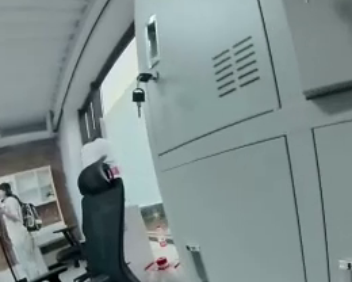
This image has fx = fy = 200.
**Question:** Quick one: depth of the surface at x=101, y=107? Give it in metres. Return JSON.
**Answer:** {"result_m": 3.151}

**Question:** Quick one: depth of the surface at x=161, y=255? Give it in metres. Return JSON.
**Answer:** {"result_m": 1.565}

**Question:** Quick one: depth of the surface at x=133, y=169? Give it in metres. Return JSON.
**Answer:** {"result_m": 2.388}

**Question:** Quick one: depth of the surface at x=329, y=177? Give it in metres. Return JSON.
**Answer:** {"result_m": 0.162}

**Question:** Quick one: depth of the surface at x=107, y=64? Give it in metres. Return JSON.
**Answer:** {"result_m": 2.831}

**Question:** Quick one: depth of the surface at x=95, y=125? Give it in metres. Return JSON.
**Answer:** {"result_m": 3.218}

